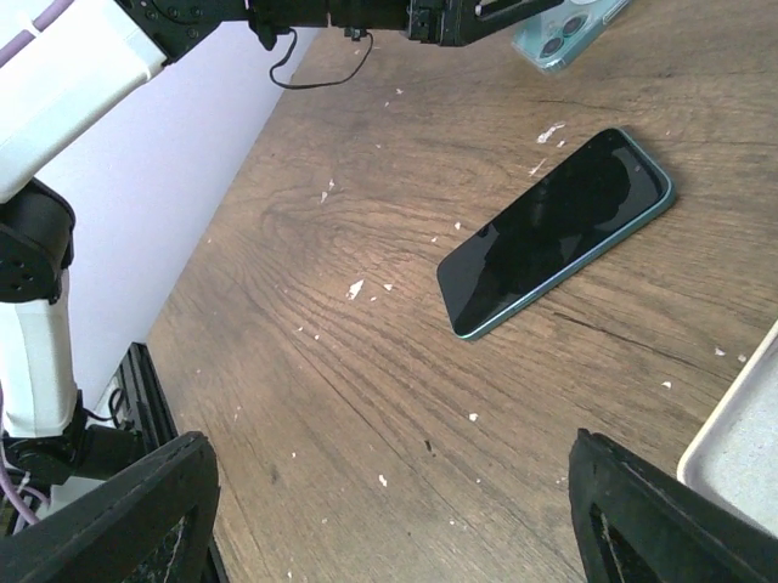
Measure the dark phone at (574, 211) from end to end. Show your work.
Actual size ~ 14.5 cm
Edges: (445, 303), (649, 159)
Size in the image = sqrt((649 - 445)**2 + (303 - 159)**2) = 250 px
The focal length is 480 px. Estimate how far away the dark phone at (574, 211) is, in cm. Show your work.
Distance = focal length * actual size / size in the image = 480 * 14.5 / 250 = 27.8 cm
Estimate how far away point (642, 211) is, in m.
0.243
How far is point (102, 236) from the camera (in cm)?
78.4
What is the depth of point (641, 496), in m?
0.068
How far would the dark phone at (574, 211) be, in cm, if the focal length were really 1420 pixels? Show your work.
Distance = focal length * actual size / size in the image = 1420 * 14.5 / 250 = 82.4 cm
